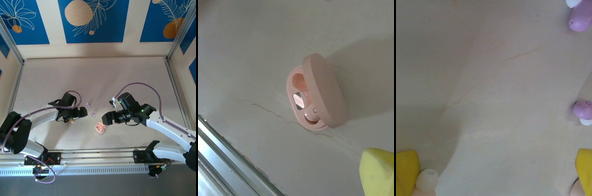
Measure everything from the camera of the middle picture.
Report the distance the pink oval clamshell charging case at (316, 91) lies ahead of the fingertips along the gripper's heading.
74 millimetres
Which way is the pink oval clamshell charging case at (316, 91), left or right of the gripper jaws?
right
